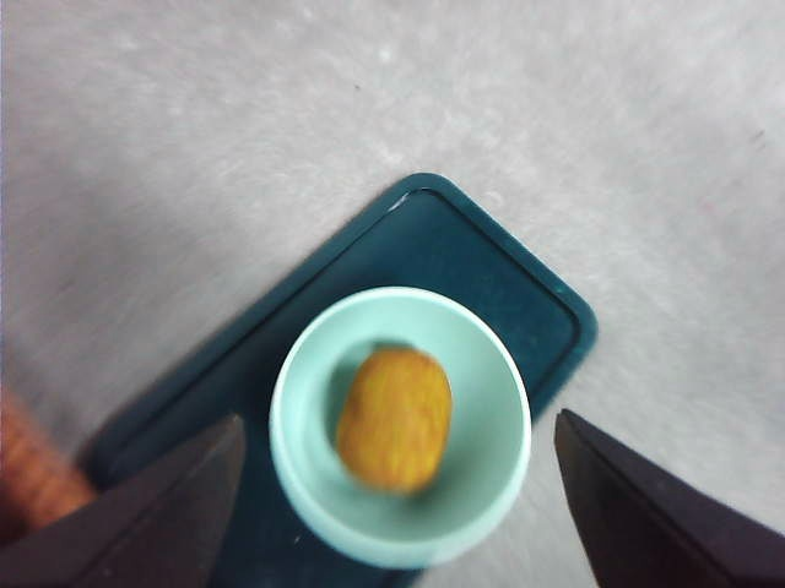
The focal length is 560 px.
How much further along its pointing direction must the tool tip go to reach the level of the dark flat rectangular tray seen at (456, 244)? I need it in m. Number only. 0.248
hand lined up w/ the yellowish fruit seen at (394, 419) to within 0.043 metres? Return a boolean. false
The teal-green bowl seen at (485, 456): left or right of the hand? right
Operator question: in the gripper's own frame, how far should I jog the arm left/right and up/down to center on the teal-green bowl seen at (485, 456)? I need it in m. 0.041 to the right / 0.103 down
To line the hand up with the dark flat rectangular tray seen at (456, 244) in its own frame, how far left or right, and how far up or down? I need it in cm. 3.5 to the right / 2.6 down
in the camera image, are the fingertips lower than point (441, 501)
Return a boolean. false
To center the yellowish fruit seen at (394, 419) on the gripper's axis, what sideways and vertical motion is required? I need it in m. 0.005 to the left / 0.078 down
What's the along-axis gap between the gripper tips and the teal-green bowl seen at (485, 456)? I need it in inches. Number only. 5.1
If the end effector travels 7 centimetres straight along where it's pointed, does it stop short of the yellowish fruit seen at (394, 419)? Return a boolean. true
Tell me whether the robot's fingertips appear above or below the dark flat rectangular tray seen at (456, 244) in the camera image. below
